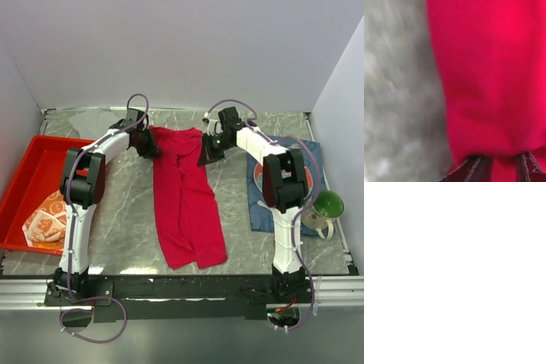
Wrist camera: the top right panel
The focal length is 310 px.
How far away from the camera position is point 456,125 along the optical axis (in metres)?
0.13

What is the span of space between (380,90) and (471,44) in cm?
3.8

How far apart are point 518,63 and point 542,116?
2.6cm

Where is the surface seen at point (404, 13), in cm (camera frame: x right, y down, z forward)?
(-1.7, -2.7, 11.6)

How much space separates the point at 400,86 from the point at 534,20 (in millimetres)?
60

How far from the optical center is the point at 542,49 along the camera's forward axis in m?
0.13

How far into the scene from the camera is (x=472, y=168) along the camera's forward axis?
0.351ft

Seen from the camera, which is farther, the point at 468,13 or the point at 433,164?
the point at 433,164

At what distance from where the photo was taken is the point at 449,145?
13.4 centimetres

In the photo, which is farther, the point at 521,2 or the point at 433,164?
the point at 433,164

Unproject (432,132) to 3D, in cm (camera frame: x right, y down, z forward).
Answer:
(-0.9, 1.8, 13.7)

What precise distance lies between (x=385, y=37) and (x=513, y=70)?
2.00 inches

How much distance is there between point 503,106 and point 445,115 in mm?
25

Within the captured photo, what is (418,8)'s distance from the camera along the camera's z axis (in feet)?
0.39

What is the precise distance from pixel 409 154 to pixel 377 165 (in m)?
0.01

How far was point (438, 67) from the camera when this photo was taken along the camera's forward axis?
0.416 ft

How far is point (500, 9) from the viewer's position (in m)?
0.12

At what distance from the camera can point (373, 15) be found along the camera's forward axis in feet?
0.37

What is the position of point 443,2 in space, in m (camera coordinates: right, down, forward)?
(-0.004, -0.032, 0.116)

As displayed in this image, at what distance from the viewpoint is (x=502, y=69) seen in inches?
5.01

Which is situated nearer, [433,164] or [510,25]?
[510,25]
